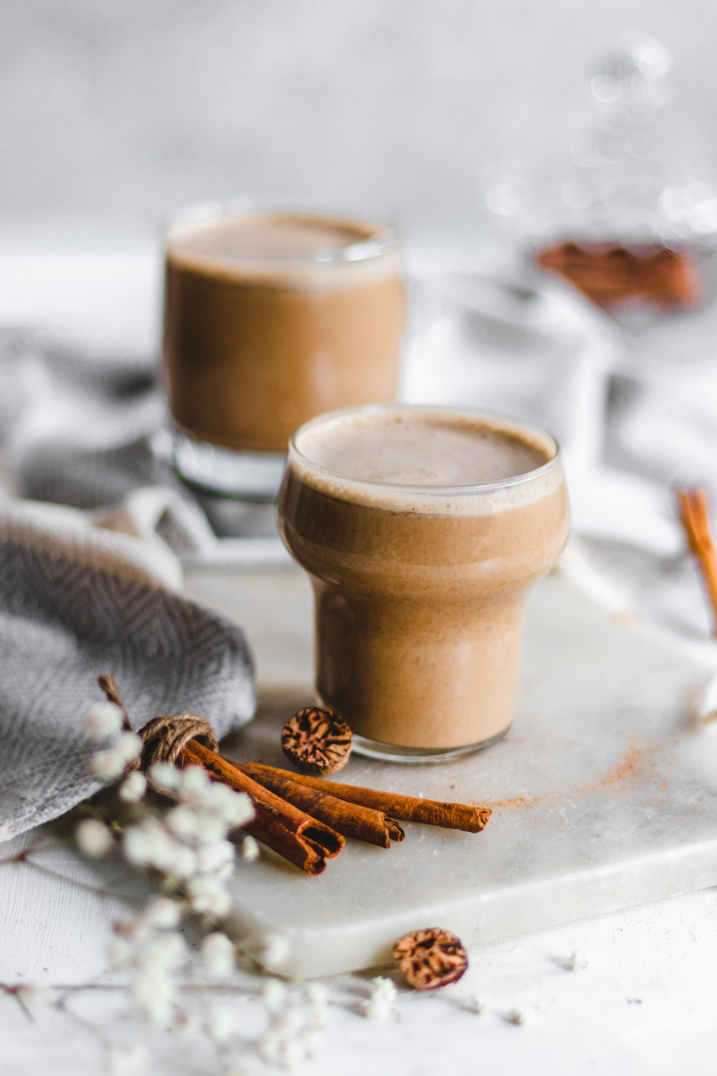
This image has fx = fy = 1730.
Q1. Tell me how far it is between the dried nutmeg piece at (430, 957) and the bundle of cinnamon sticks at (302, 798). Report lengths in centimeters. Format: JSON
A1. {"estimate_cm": 6.5}

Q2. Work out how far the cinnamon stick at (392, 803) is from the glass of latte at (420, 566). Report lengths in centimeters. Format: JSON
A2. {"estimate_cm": 6.6}

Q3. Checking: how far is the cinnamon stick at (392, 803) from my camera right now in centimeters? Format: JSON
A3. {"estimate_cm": 48.2}

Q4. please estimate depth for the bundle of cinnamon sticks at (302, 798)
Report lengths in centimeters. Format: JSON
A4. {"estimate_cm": 48.0}

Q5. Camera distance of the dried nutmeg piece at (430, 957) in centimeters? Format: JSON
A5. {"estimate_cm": 43.6}

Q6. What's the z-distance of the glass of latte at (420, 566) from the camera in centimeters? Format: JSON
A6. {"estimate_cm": 48.3}

